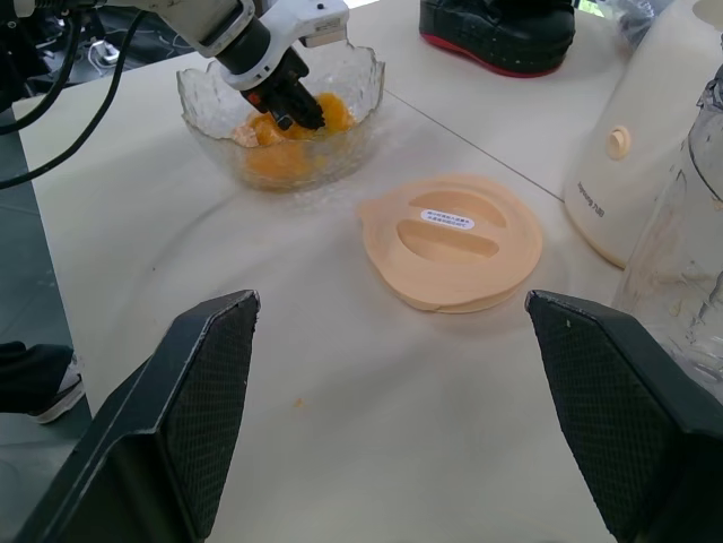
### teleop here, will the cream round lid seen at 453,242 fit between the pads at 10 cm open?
No

